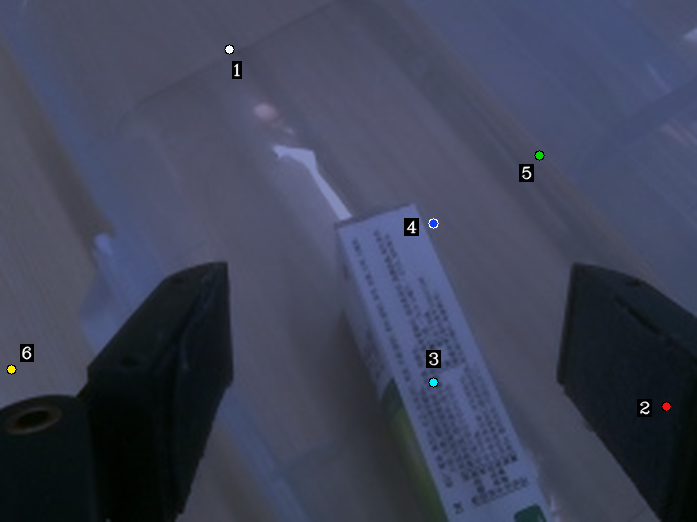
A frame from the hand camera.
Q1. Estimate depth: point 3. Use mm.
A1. 166 millimetres

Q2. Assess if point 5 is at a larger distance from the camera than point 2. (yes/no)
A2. yes

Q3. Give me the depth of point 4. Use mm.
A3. 290 millimetres

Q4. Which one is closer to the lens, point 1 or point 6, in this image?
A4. point 6

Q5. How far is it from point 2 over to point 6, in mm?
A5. 277 millimetres

